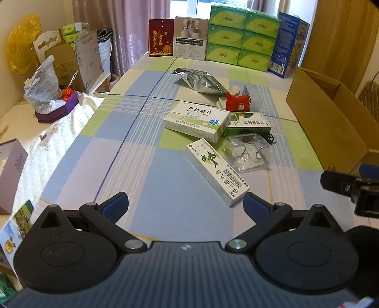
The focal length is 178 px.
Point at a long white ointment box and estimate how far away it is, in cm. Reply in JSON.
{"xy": [217, 172], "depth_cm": 27.7}
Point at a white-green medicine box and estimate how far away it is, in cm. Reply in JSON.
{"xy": [197, 120], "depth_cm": 33.6}
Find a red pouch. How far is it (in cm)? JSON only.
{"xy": [237, 102], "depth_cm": 37.7}
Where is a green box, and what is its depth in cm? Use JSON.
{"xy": [247, 123], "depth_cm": 36.3}
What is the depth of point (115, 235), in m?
0.07
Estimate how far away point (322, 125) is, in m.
0.33
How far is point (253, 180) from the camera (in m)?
0.30
